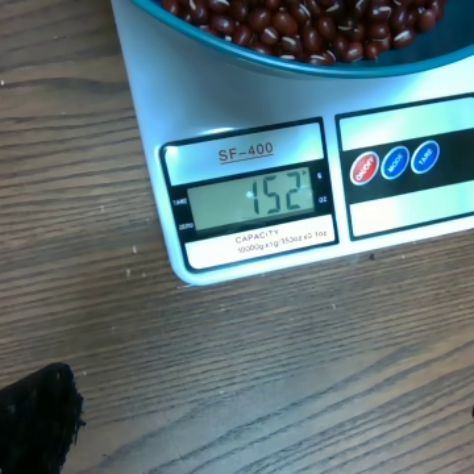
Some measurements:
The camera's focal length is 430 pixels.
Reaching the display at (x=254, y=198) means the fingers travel 1.4 cm left, 0.7 cm up and 10.0 cm forward.
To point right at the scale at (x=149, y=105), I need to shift 5.4 cm left and 4.5 cm up.
